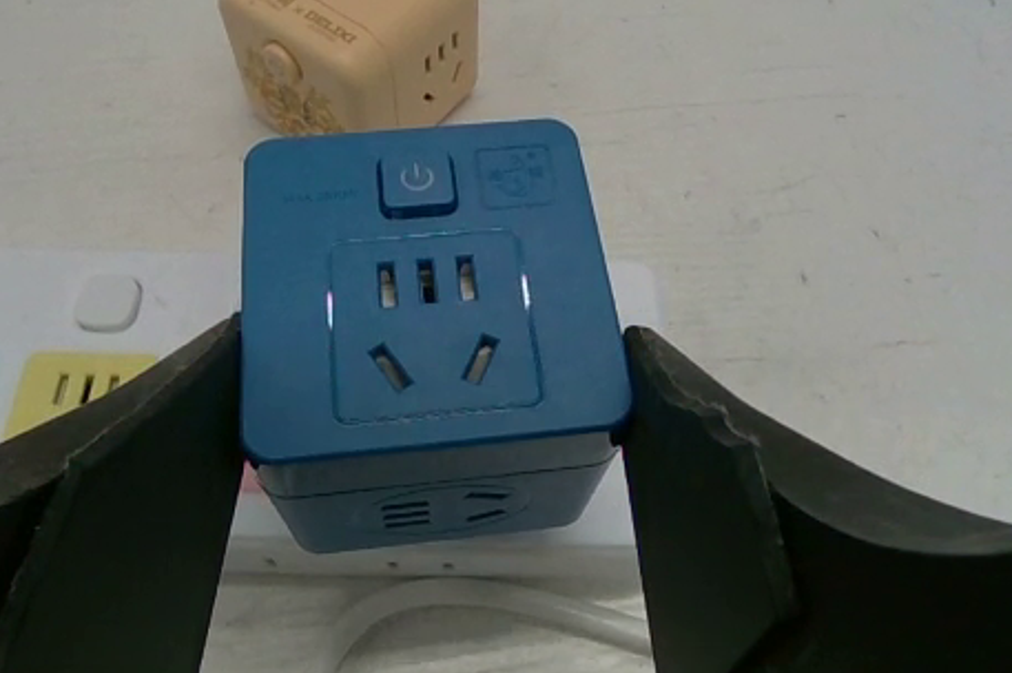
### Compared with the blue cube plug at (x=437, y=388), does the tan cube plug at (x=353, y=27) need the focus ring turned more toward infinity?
yes

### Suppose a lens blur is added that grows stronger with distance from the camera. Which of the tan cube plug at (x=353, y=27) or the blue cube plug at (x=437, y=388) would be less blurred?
the blue cube plug

